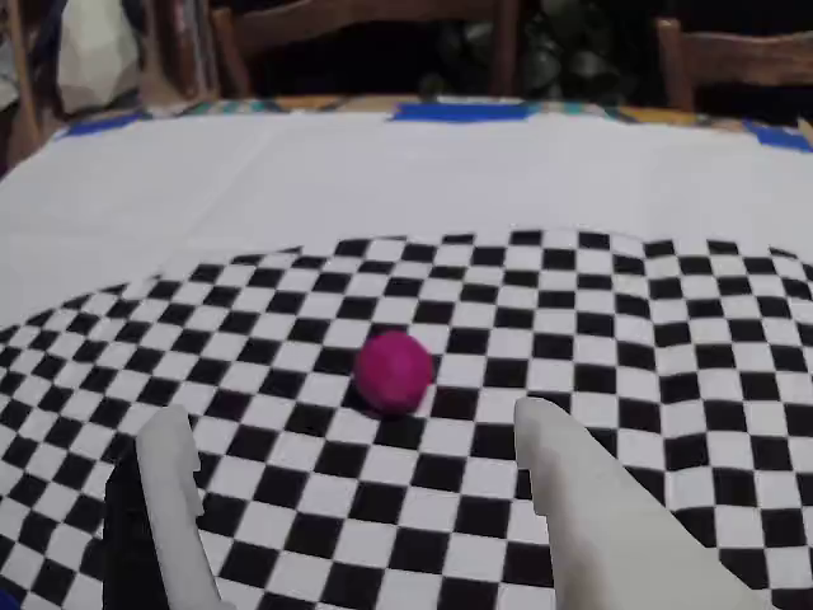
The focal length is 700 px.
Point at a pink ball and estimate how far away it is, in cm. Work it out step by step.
Position in the image: (394, 365)
Edges: (373, 407), (411, 338)
Span in pixels = √((411 - 373)² + (407 - 338)²) = 79 px
Physical span ≈ 3.3 cm
Distance = focal length × physical span / span in pixels = 700 × 3.3 / 79 = 29.2 cm
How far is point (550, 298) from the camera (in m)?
0.359
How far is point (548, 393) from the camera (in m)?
0.300
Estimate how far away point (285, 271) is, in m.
0.389
